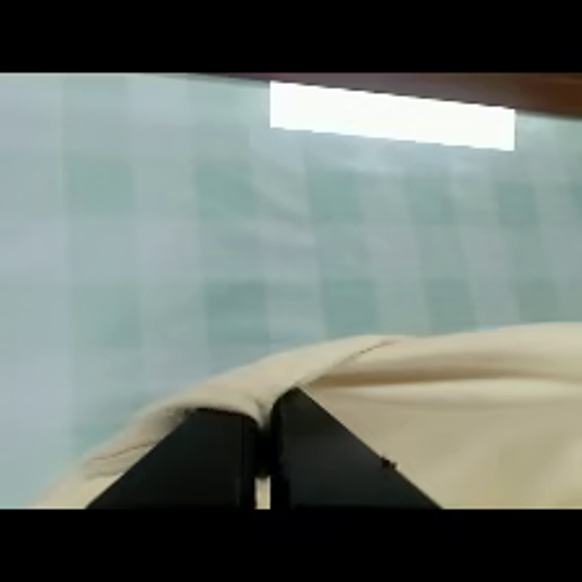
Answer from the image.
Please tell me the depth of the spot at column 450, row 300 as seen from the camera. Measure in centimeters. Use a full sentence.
From the viewpoint of this photo, the spot at column 450, row 300 is 43.2 cm away.
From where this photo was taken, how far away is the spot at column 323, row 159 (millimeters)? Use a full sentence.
Along the camera's viewing axis, the spot at column 323, row 159 is 429 mm out.
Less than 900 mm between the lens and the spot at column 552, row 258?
Yep.
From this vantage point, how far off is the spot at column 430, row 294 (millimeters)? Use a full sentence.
Looking through the camera, the spot at column 430, row 294 is about 427 mm away.
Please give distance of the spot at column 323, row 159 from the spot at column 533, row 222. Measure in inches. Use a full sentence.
The distance separating the spot at column 323, row 159 and the spot at column 533, row 222 is roughly 6.9 in.
